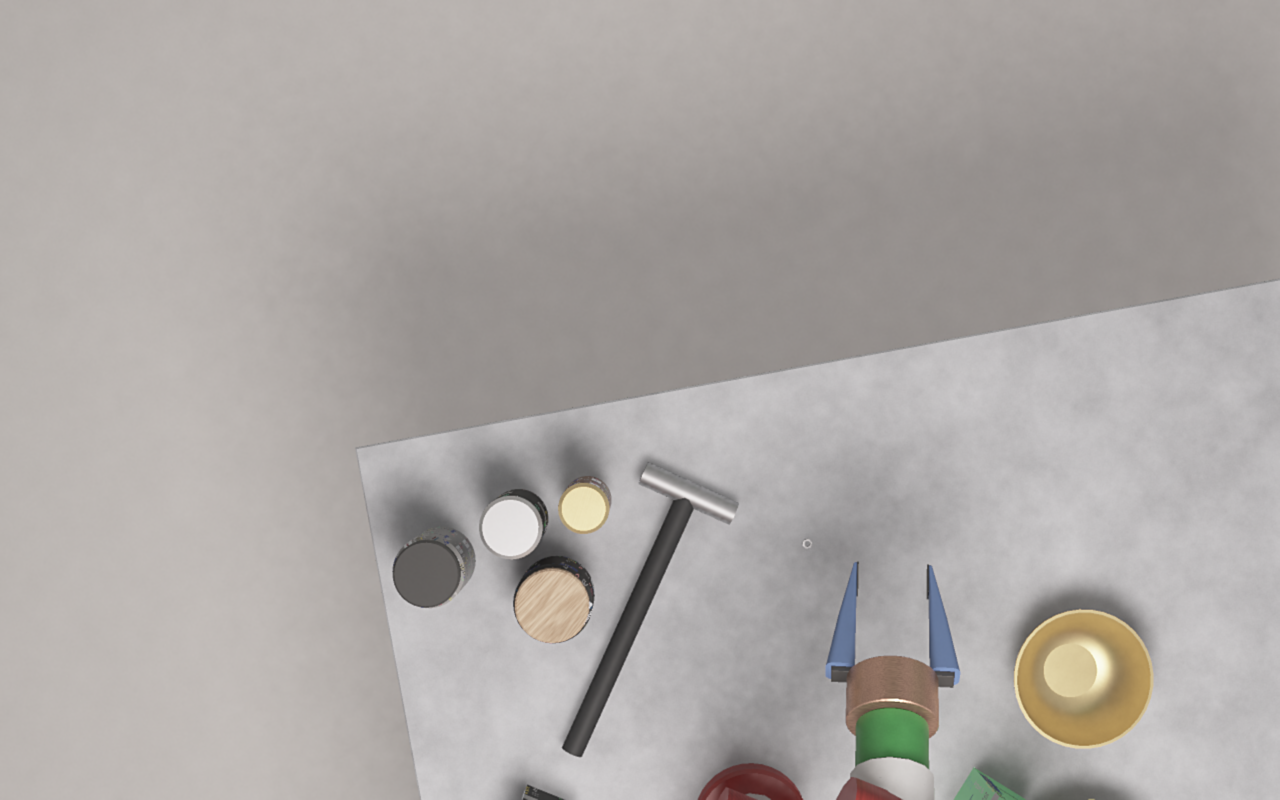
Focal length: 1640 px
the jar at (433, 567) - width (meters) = 0.07
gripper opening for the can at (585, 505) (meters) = 0.05
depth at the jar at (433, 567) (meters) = 1.68
